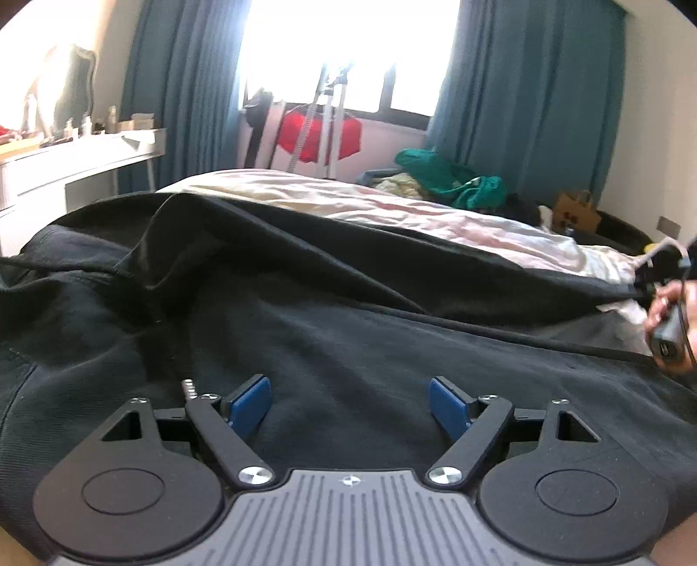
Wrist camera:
From this vantage point, how far off is the brown bag at column 575, row 211 in feet? Answer in JSON.
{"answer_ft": 4.8}
The brown bag at column 575, row 211 is how far from the spot at column 208, row 149 in feet? Answer in JSON.
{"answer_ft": 7.0}
What's the camera's distance to the spot at column 460, row 196 in feet? Answer in JSON.
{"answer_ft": 4.7}
Tell me the distance between the camera and the spot at column 208, row 149. Report lengths in feet. Answer in JSON.
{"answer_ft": 5.3}
Please estimate how far the spot at column 205, row 115 lies from the spot at column 546, row 109. Report lengths in feet. Answer in JSON.
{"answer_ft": 6.6}
In this picture, how far from the camera is the spot at column 546, row 109 in feet? Answer in JSON.
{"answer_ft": 4.7}
What is the distance between the camera and the spot at column 205, row 115 in feet? Answer in JSON.
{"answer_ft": 5.0}
How far into the scene is the spot at column 176, row 113, counting from the camera in feet? Answer in JSON.
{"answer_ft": 4.9}
